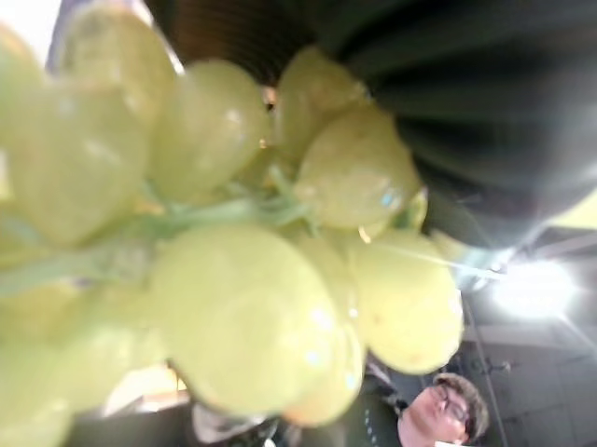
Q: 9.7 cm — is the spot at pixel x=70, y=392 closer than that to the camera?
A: Yes.
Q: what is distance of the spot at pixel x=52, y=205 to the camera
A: 6.3 cm.
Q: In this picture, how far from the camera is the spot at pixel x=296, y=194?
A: 8.7 cm.
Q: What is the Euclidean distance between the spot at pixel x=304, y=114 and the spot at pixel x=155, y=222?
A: 5.2 cm.
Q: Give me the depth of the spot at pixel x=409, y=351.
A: 10.2 cm.
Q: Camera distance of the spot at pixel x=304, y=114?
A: 8.3 cm.
